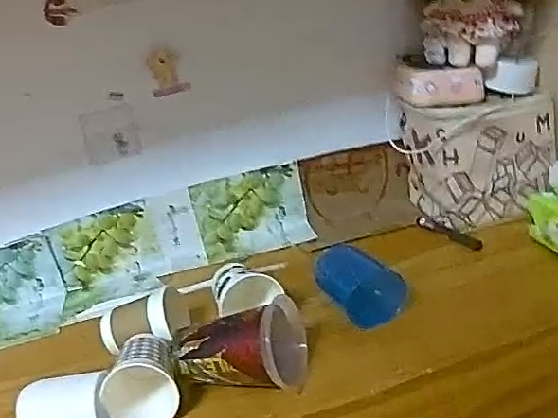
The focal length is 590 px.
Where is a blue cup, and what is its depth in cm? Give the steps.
Pixel: (365, 287)
Edges: (337, 304), (381, 263)
Apparent size = √((381 − 337)² + (304 − 263)²) = 60 px
Actual size ≈ 6.2 cm
Distance from the camera = focal length × actual size ÷ apparent size = 590 × 6.2 ÷ 60 = 61.0 cm
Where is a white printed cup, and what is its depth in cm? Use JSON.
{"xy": [159, 312], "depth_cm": 59.9}
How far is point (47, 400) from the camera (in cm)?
52.2
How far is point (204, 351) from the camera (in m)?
0.536
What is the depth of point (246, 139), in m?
0.774
